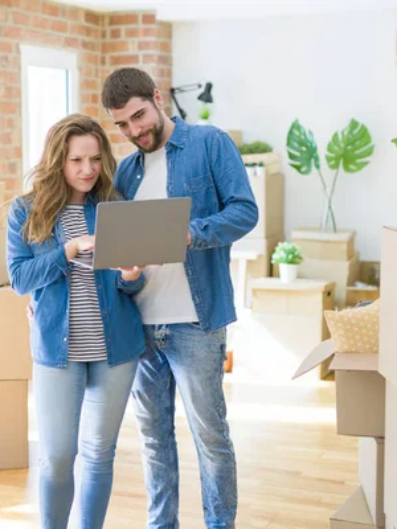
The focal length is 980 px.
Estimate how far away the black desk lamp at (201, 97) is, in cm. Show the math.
Opposite edges: (170, 98), (213, 98)
Actual size ≈ 28.3 cm
Size in pixels = 213 - 170 = 43 px
Depth = focal length · actual size / size in pixels = 980 · 28.3 / 43 = 645.0 cm
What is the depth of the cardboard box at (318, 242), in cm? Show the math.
Opposite edges: (289, 240), (355, 243)
Actual size ≈ 40.3 cm
Size in pixels = √((355 - 289)² + (243 - 240)²) = 66 px
Depth = focal length · actual size / size in pixels = 980 · 40.3 / 66 = 598.4 cm
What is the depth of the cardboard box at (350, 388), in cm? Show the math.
Opposite edges: (321, 341), (382, 438)
Actual size ≈ 30.5 cm
Size in pixels = √((382 - 321)² + (438 - 341)²) = 115 px
Depth = focal length · actual size / size in pixels = 980 · 30.5 / 115 = 259.9 cm
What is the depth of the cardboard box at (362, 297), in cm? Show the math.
Opposite edges: (345, 296), (379, 296)
Actual size ≈ 20.6 cm
Size in pixels = 379 - 345 = 34 px
Depth = focal length · actual size / size in pixels = 980 · 20.6 / 34 = 593.8 cm
